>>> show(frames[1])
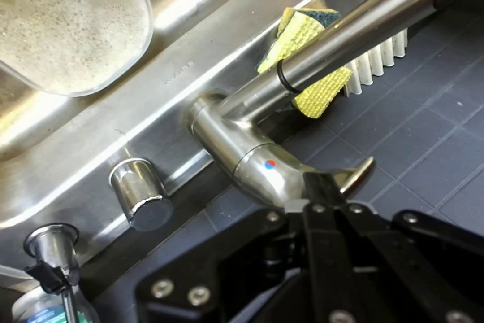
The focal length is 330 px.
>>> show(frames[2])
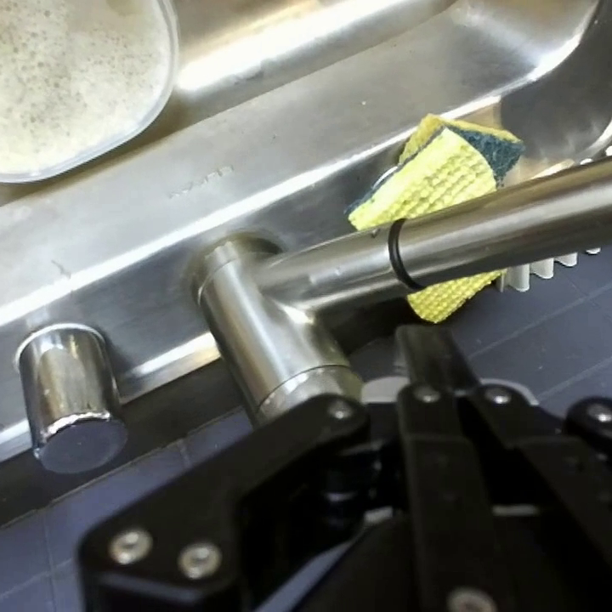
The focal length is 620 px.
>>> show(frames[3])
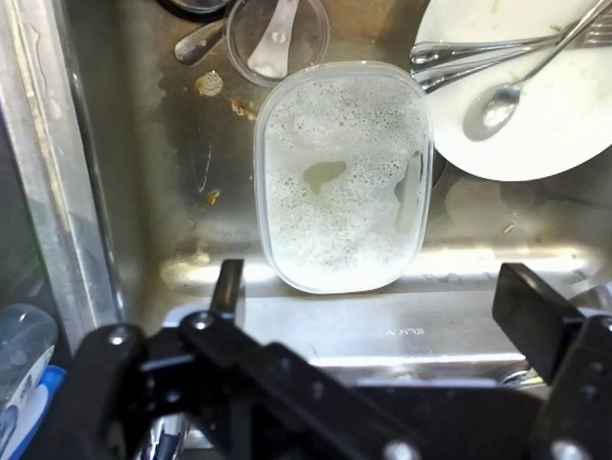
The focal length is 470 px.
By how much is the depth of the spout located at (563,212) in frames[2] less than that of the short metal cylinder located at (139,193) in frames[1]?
10.0 cm
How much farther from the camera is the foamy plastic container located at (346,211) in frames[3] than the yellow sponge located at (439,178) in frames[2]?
11.3 cm
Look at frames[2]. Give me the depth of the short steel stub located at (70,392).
about 29.3 cm
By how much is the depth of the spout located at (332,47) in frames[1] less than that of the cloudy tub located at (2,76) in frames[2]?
9.4 cm
